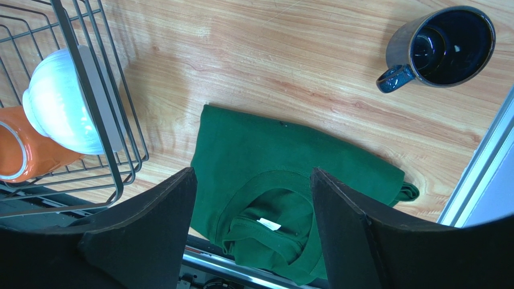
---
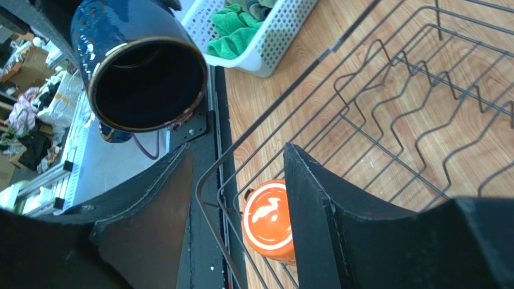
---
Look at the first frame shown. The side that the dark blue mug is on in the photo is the right.
